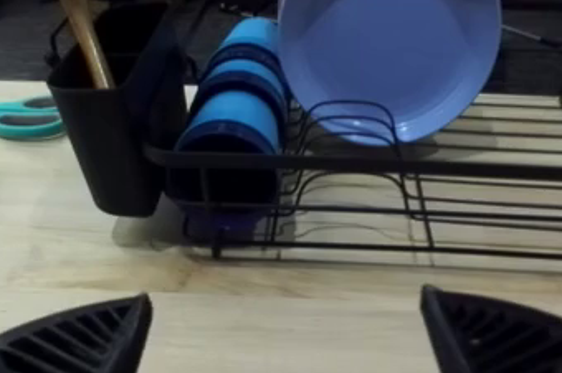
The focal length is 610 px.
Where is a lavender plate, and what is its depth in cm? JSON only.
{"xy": [385, 40], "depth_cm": 50.5}
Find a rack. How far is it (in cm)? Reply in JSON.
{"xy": [536, 172], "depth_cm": 34.4}
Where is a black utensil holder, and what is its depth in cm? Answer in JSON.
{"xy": [121, 114], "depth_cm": 35.8}
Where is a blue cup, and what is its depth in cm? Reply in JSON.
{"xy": [237, 98], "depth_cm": 43.0}
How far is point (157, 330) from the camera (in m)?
0.377
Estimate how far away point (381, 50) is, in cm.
50.7
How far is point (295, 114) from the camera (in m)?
0.578
